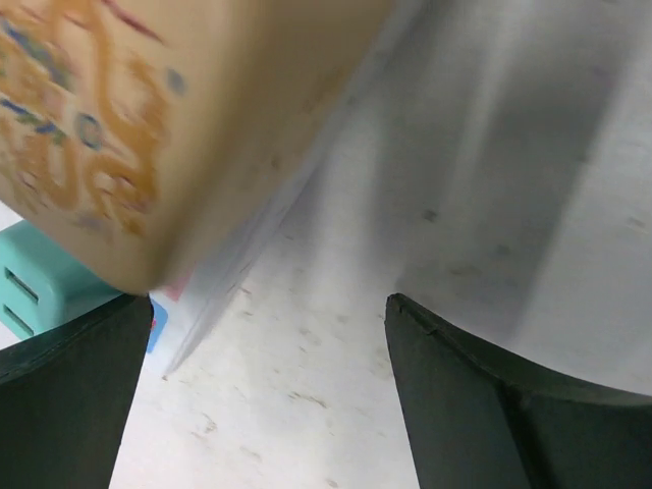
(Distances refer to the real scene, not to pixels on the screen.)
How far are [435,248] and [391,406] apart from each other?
0.261ft

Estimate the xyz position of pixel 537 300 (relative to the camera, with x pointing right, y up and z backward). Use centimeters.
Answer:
(6.3, -1.7, -13.8)

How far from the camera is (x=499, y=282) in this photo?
0.460 feet

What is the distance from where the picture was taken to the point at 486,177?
12.6 centimetres

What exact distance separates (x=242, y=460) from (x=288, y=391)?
0.086 metres

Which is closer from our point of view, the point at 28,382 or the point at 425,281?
the point at 28,382

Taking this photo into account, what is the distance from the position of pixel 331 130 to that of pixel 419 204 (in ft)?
0.114

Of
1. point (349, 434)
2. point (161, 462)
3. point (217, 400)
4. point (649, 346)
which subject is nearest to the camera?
point (649, 346)

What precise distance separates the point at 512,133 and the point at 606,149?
0.069 feet

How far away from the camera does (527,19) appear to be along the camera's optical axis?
0.106 metres

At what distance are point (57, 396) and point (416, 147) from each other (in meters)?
0.109

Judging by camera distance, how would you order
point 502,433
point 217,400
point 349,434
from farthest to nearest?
point 217,400 → point 349,434 → point 502,433

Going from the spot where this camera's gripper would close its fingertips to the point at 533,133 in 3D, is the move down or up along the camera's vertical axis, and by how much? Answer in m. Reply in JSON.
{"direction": "up", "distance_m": 0.047}

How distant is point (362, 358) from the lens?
0.178m

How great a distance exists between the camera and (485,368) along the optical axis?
0.281 feet

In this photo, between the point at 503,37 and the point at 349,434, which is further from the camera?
the point at 349,434

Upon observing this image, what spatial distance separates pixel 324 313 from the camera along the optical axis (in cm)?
17.4

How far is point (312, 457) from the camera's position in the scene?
0.749 feet

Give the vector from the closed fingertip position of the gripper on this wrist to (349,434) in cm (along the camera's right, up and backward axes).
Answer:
(3.1, -7.0, -5.8)

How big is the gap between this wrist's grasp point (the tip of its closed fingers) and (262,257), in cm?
2.9

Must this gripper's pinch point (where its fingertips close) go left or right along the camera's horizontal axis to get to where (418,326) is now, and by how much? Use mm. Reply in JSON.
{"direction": "right", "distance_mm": 43}

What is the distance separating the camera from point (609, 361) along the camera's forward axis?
0.457ft

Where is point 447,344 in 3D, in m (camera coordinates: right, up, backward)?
(0.026, -0.022, -0.098)

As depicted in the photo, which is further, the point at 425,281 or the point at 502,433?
the point at 425,281

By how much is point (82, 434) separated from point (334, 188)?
99 mm

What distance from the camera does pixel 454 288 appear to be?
5.79 inches

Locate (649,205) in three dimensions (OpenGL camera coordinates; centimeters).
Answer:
(7.9, 1.0, -11.5)
